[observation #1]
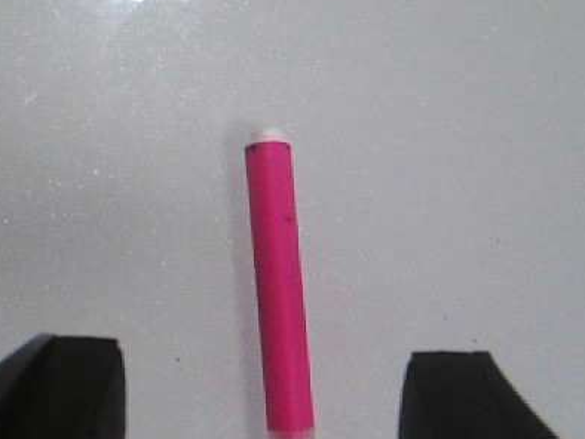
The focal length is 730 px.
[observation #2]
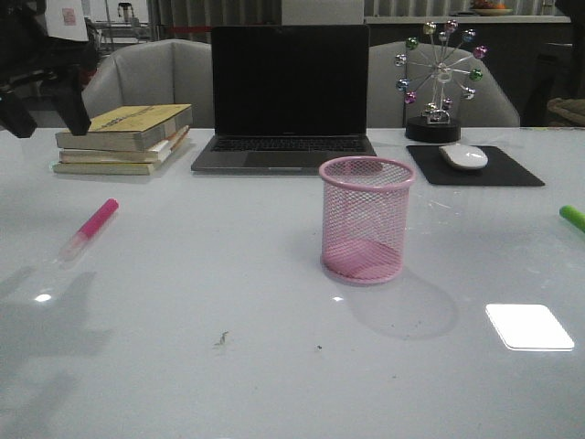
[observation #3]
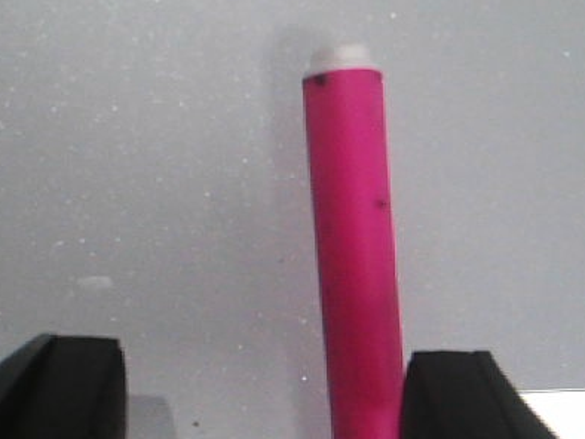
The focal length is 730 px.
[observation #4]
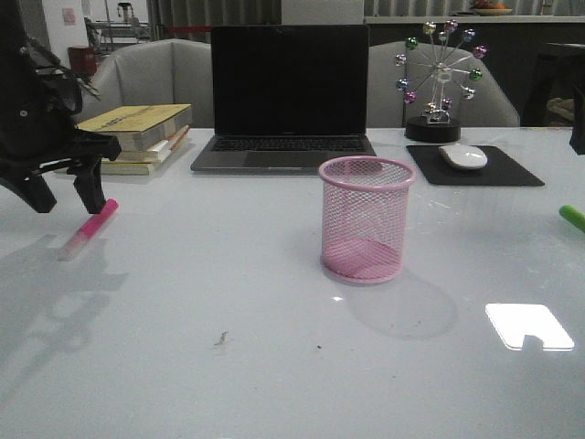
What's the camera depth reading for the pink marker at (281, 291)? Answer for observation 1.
The pink marker at (281, 291) sits about 9.2 inches away.
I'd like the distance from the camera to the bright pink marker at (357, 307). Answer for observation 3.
5.5 inches, roughly.
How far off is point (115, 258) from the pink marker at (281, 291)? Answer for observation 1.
roughly 2.3 inches
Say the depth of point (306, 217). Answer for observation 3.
That's 6.0 inches.
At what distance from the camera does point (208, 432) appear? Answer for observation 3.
Roughly 6.0 inches from the viewpoint.
